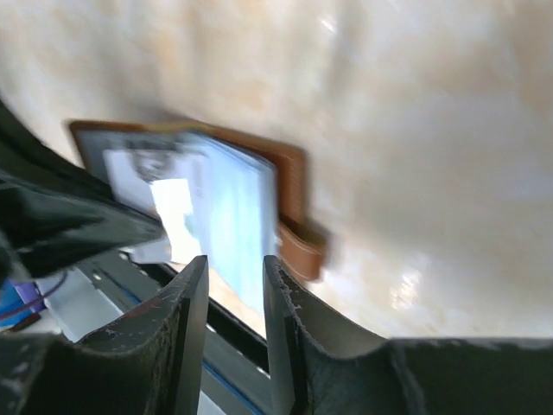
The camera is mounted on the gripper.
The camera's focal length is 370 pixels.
the point at x=297, y=162 z distance from camera ... 163 mm
estimated 3D distance, the point at x=539, y=74 to the point at x=19, y=258 ... 234 mm
farther from lens, the point at x=19, y=258 or the point at x=111, y=362 ... the point at x=19, y=258
